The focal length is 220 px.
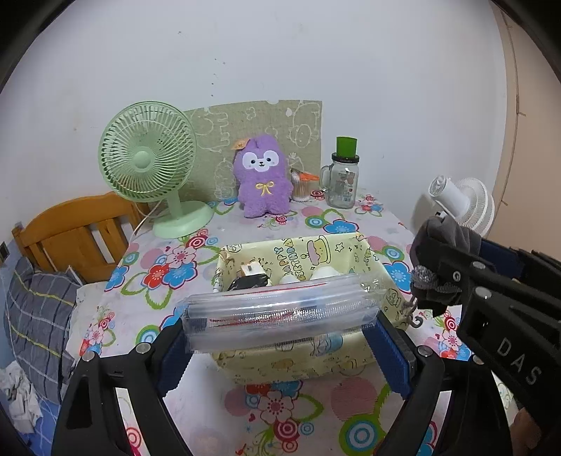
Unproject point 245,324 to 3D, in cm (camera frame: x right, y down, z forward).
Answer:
(-1.7, 3.7, 9.4)

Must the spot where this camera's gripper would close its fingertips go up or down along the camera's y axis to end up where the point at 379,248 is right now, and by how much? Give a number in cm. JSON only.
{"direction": "up", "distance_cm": 2.7}

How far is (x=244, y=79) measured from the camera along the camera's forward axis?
1.448 ft

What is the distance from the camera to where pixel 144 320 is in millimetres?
287

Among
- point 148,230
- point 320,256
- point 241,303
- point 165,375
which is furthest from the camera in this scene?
point 148,230

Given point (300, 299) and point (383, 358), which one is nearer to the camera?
point (383, 358)

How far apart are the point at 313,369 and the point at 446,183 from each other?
2.318ft

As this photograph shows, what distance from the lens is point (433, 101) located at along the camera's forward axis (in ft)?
1.685

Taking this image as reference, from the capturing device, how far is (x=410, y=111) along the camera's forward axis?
0.539m

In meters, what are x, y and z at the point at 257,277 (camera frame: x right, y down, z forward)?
(-0.026, 0.033, 0.216)

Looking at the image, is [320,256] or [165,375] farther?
[320,256]

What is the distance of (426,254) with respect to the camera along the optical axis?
0.106 metres

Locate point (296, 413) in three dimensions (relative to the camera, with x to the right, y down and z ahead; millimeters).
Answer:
(16, 188, 189)

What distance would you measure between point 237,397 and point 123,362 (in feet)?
0.657

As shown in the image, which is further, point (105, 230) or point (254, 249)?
point (105, 230)

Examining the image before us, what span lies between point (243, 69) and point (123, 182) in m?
0.409

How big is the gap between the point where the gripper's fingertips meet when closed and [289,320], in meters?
0.032

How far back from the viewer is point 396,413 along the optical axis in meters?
0.169

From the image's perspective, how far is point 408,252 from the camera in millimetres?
405

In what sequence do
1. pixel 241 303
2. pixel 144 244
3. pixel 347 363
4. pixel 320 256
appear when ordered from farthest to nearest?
pixel 144 244
pixel 320 256
pixel 347 363
pixel 241 303

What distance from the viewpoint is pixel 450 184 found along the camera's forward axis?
548 millimetres

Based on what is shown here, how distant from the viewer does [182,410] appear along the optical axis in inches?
7.16

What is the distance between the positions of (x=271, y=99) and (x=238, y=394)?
639mm

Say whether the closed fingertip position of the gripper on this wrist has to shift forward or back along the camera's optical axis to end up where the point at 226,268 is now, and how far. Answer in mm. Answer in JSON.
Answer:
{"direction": "forward", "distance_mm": 130}

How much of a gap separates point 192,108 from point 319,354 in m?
0.616

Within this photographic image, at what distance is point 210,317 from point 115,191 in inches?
17.35

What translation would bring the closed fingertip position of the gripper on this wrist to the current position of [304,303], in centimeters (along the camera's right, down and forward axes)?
(1.1, -0.6, -2.9)
